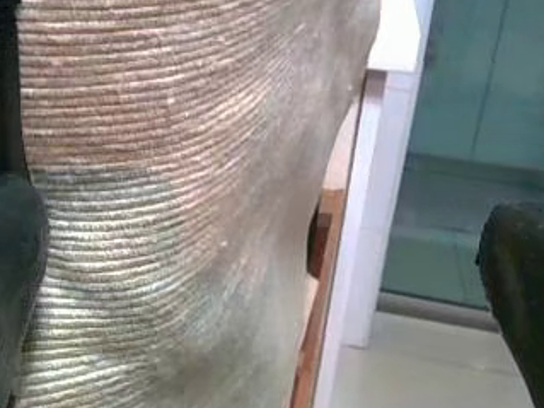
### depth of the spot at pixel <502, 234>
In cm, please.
Somewhere near 10.1 cm.

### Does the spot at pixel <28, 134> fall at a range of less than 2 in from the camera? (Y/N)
N

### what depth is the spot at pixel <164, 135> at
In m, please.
Approximately 0.117 m.

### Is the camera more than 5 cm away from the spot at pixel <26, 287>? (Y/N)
Y

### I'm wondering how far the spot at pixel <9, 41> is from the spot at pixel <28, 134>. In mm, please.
About 15 mm.

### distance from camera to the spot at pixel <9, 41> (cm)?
That's 9.4 cm.

